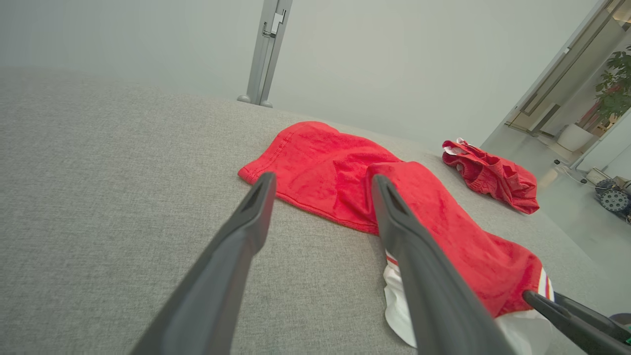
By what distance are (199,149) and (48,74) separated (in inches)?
9.77

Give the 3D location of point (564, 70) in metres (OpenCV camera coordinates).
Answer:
(2.878, -1.161, 2.621)

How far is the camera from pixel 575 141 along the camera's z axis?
121.62 inches

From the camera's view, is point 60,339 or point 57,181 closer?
point 60,339

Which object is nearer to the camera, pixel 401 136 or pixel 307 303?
pixel 307 303

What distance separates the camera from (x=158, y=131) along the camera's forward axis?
27.2cm

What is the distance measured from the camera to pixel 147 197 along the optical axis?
0.205 m

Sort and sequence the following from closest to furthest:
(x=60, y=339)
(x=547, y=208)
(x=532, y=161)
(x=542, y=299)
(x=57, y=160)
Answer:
1. (x=60, y=339)
2. (x=542, y=299)
3. (x=57, y=160)
4. (x=547, y=208)
5. (x=532, y=161)

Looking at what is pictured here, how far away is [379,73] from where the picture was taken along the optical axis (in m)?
0.728

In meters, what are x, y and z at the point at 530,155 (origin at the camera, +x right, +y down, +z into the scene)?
(2.238, -0.163, 2.431)

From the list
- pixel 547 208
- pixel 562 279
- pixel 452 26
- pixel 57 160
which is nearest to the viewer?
pixel 57 160

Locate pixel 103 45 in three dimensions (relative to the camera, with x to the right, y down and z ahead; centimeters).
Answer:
(-49.0, -29.2, 53.6)

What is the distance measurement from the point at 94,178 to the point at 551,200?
7.745ft

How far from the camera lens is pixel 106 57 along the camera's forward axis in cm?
55.3

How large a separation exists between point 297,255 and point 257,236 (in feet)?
0.460

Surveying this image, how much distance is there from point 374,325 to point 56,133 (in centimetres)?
34.2

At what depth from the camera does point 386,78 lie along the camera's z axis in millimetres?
742

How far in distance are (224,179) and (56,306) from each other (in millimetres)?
148

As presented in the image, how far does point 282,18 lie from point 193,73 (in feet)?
0.872

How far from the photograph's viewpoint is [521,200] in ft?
1.450

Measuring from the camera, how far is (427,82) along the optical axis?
30.41 inches

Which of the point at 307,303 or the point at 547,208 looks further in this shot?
the point at 547,208

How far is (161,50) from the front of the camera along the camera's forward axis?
1.880 feet
